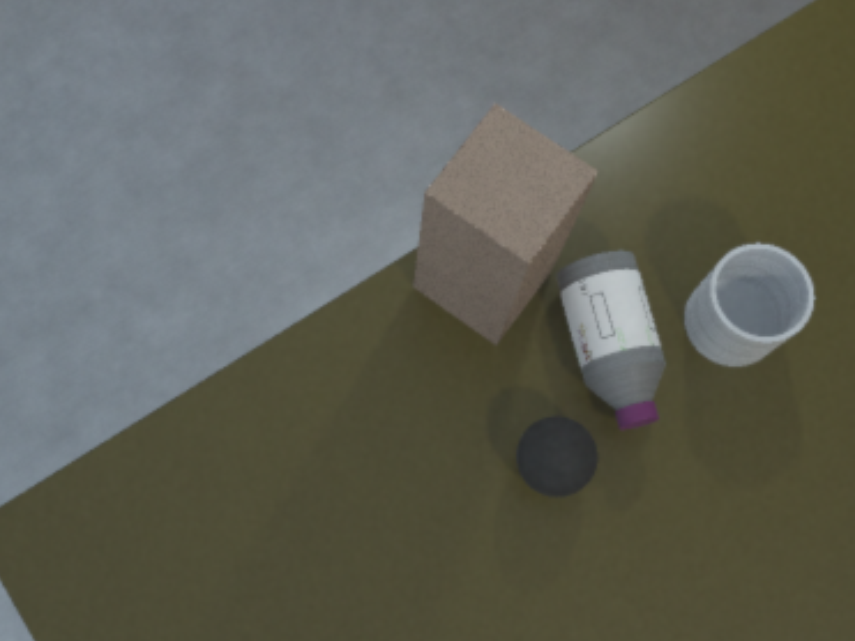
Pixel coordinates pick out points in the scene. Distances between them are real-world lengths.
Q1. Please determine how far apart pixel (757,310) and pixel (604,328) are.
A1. 0.147 m

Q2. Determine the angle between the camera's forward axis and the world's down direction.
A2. 17°

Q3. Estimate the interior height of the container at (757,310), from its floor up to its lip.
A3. 0.069 m

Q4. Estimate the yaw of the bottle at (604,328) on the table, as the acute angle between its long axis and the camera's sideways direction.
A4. 77°

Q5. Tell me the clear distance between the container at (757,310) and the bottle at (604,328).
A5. 0.034 m

